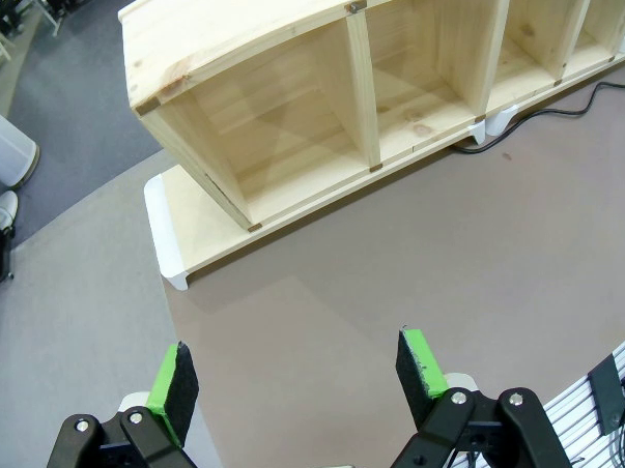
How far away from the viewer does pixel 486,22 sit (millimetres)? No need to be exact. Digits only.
358
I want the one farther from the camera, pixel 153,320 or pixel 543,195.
pixel 153,320
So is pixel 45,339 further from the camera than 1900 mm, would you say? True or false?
false
